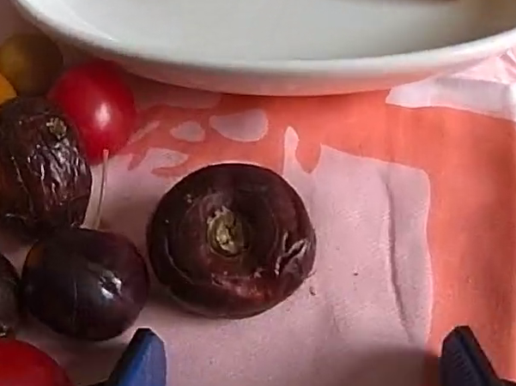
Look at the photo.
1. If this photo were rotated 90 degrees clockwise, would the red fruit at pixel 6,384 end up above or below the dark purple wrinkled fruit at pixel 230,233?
Above
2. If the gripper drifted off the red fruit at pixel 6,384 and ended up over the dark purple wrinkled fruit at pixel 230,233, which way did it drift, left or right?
Right
